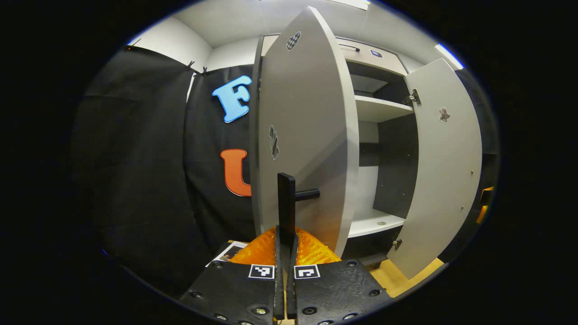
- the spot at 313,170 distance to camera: 5.7 in.
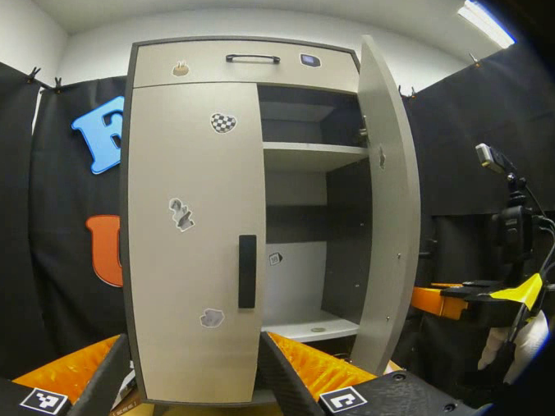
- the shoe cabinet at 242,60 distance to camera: 17.6 in.
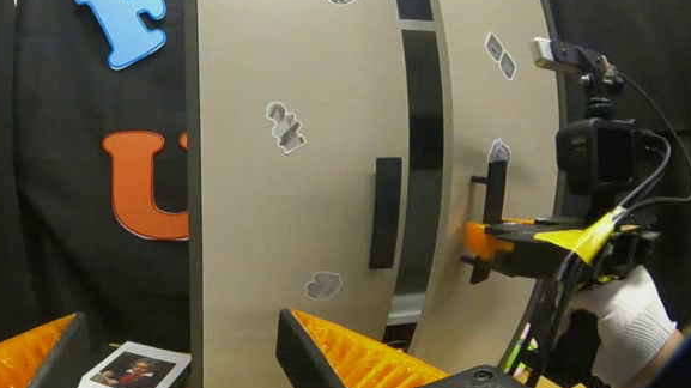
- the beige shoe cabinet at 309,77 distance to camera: 15.3 in.
